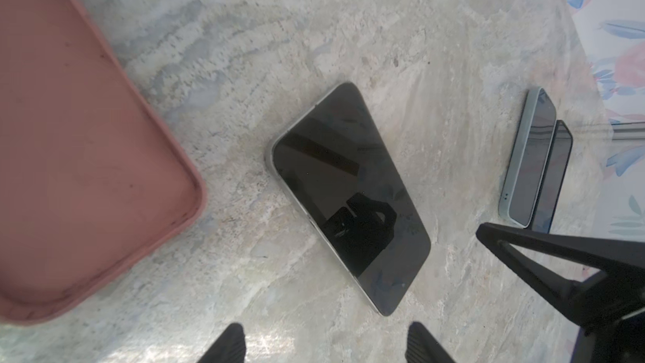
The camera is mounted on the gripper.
Query: Suppose the case at (61, 151) gets nudged to the right in the picture; would it end up more centred?
A: no
B: yes
Result: B
Query: Would the case at (61, 151) have to move rightward in the picture to reach its centre?
A: yes
B: no
Result: A
